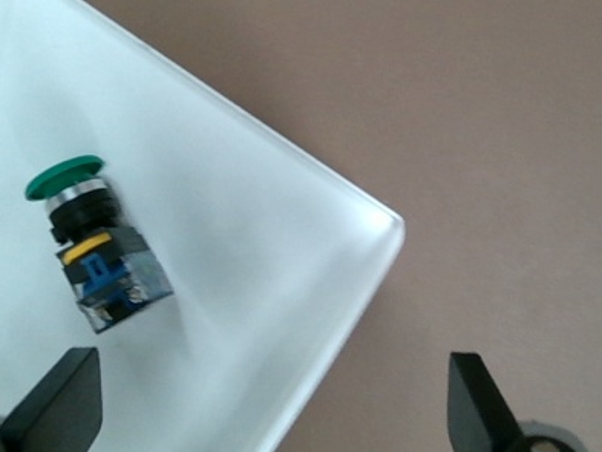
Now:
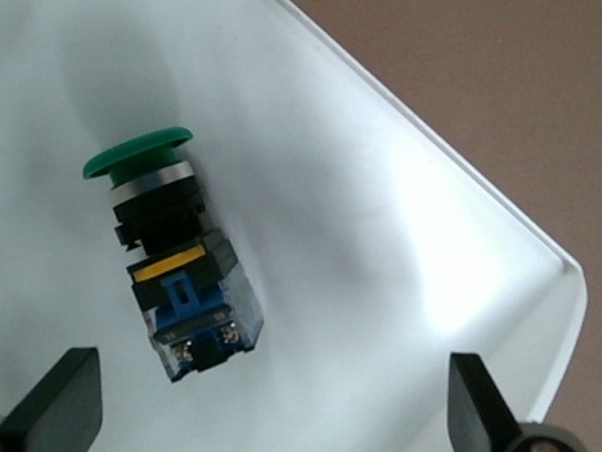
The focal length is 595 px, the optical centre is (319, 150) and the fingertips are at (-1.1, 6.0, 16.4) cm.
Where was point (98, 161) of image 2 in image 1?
[32, 185]
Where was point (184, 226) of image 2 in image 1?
[97, 221]
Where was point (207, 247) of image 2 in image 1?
[112, 234]
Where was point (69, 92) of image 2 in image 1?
[18, 145]
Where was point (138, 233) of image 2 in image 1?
[65, 231]
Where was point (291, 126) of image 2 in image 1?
[178, 145]
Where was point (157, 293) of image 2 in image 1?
[80, 271]
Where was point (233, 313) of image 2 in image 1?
[134, 278]
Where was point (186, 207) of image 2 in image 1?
[97, 208]
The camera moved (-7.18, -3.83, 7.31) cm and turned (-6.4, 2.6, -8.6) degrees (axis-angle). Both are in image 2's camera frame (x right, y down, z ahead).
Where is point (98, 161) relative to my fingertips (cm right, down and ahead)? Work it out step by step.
In image 1: (32, 185)
Lens distortion: small
Corrected for the turn = (32, 185) rotated by (6.4, -2.6, 8.6) degrees = (0, 72)
Shift in x = 0 - 98 = -98 px
Pixels from centre = 0 - 319 = -319 px
Depth = (focal length * move right - pixels from centre * move ahead) / shift = (595 * (-7.18) - (-319) * 7.31) / (-98) = (-4272.1 - (-2331.89)) / (-98) = -1940.21 / (-98) = 19.8 cm
Right of the camera = (x - centre x) * depth / focal length = (98 - 319) * 19.8 / 595 = -7.4 cm
Down from the camera = (y - centre y) * depth / focal length = (161 - 150) * 19.8 / 595 = 0.4 cm
From the fingertips = (right, down, depth) - fingertips = (-7.4, 0.4, 19.8) - (-1.1, 6.0, 16.4) = (-6.3, -5.6, 3.4) cm
Is that point where the fingertips would close? no
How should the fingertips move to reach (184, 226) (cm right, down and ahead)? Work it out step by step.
In image 1: (97, 221)
Lens distortion: small
Corrected for the turn = (97, 221) rotated by (6.4, -2.6, 8.6) degrees = (63, 119)
Shift in x = 63 - 184 = -121 px
Pixels from centre = 63 - 319 = -256 px
Depth = (focal length * move right - pixels from centre * move ahead) / shift = (595 * (-7.18) - (-256) * 7.31) / (-121) = (-4272.1 - (-1871.36)) / (-121) = -2400.74 / (-121) = 19.8 cm
Right of the camera = (x - centre x) * depth / focal length = (184 - 319) * 19.8 / 595 = -4.5 cm
Down from the camera = (y - centre y) * depth / focal length = (226 - 150) * 19.8 / 595 = 2.5 cm
From the fingertips = (right, down, depth) - fingertips = (-4.5, 2.5, 19.8) - (-1.1, 6.0, 16.4) = (-3.4, -3.5, 3.4) cm
Is that point where the fingertips would close? no
